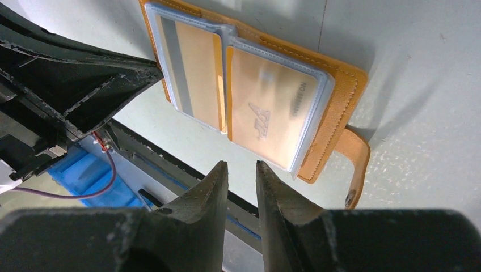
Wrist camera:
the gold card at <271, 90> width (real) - 2 in.
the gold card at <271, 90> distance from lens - 6 in.
